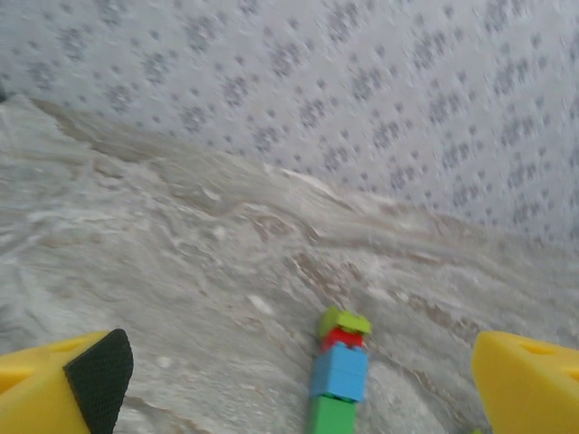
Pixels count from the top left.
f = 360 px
Q: Q: distance between the point at x=135, y=362 and the blue block located at x=339, y=375?
A: 7 inches.
Q: Based on this photo, what's the distance between the point at x=205, y=334 and the point at x=40, y=114?
A: 17 inches.
Q: What's the straight distance from the point at x=84, y=198 over to the point at x=309, y=251?
A: 11 inches.
Q: Camera distance of the blue block located at x=339, y=375?
A: 12 inches.
